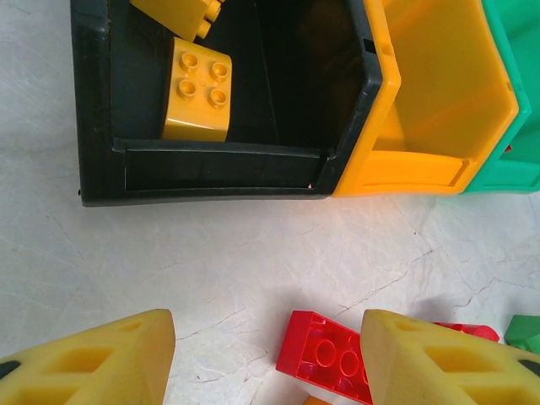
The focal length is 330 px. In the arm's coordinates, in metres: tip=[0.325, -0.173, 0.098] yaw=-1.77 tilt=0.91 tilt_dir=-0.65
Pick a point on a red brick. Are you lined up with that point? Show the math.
Red brick: at (329, 354)
Spot straight below the gripper: (187, 325)
Offset right in the picture ~ 0.068 m
Offset up in the picture ~ -0.015 m
Picture right, in the arm's axes = (cos(yaw), sin(yaw)) = (cos(-1.77), sin(-1.77)) = (-0.198, -0.980)
Picture up, in the arm's axes = (-sin(yaw), cos(yaw)) = (0.980, -0.198)
Move = offset right * picture right + offset up * picture up = 0.068 * (-0.198, -0.980) + (-0.015) * (0.980, -0.198) = (-0.028, -0.064) m
Target = tip + move = (0.325, -0.173) + (-0.028, -0.064) = (0.297, -0.237) m
Length of the move = sqrt((-0.028)**2 + (-0.064)**2) = 0.070 m
Lined up (within 0.02 m)? 0.070 >= 0.02, so no
